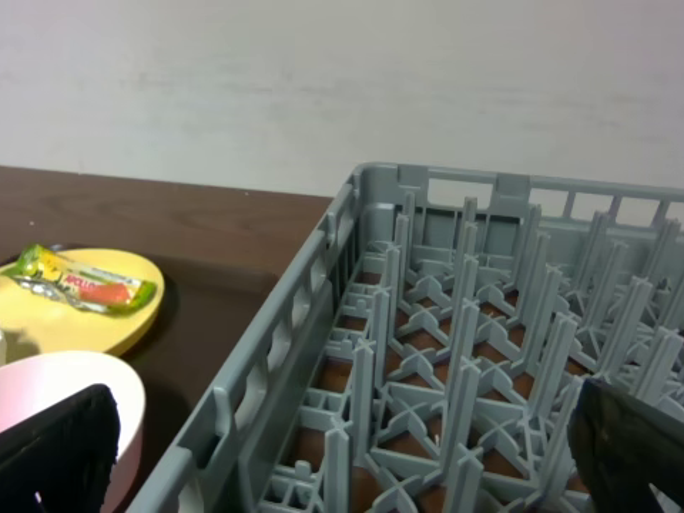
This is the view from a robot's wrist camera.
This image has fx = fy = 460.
Prompt: Does the plate @ [44, 327] appear on the left or right relative to the tool tip?
Response: left

Prompt: Would the hand remain short of the plate @ [44, 327] following a 0.5 metres forward move along its axis? (Y/N)
Response: N

